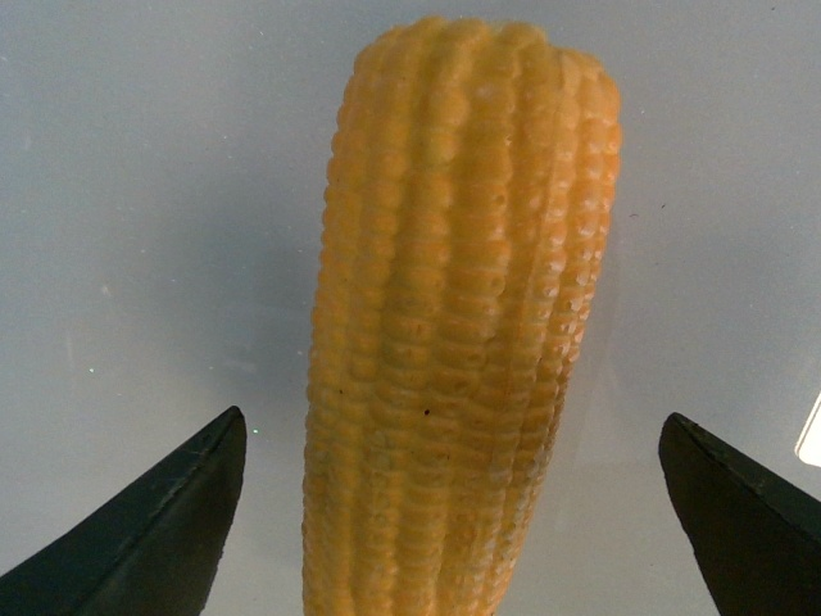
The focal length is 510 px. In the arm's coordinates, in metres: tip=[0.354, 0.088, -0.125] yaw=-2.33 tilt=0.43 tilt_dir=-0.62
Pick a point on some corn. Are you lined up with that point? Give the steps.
Corn: at (449, 335)
Going straight down, the gripper lands at: (450, 428)
Error right in the image ≈ -0.001 m
Error up in the image ≈ 0.021 m
Image right, in the arm's axes = (cos(yaw), sin(yaw)) = (cos(-2.33), sin(-2.33)) = (-0.688, -0.725)
Image up, in the arm's axes = (-sin(yaw), cos(yaw)) = (0.725, -0.688)
Move = error right × image right + error up × image up = -0.001 × (-0.688, -0.725) + 0.021 × (0.725, -0.688) = (0.016, -0.014) m
Goal = tip + move = (0.354, 0.088) + (0.016, -0.014) = (0.370, 0.074) m
Distance to move = √(0.016² + (-0.014)²) = 0.021 m
Lined up (within 0.02 m)? 0.021 ≥ 0.02, so no
